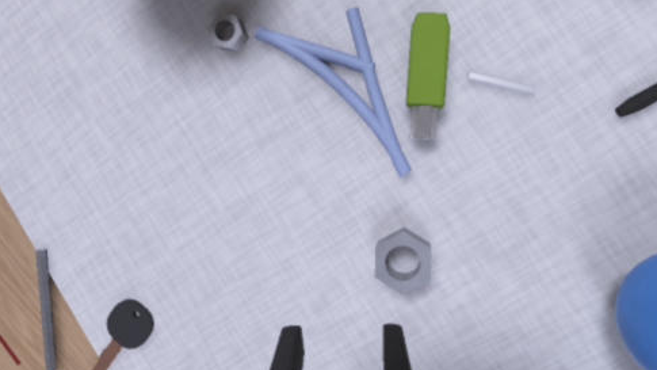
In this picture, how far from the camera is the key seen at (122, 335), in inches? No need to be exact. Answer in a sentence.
The key seen at (122, 335) is at a depth of 9 inches.
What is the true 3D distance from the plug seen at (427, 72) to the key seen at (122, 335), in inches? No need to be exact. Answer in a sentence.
The vector from the plug seen at (427, 72) to the key seen at (122, 335) has a length of 8 inches.
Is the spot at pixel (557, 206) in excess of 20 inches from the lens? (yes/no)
no
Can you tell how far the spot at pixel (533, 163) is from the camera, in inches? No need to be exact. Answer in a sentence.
Relative to the camera, the spot at pixel (533, 163) sits at a depth of 7 inches.
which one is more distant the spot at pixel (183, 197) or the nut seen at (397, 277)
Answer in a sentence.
Comparing the spot at pixel (183, 197) with the nut seen at (397, 277), the object at greater depth is the spot at pixel (183, 197).
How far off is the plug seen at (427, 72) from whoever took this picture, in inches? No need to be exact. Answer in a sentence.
From the viewpoint of this photo, the plug seen at (427, 72) is 7 inches away.
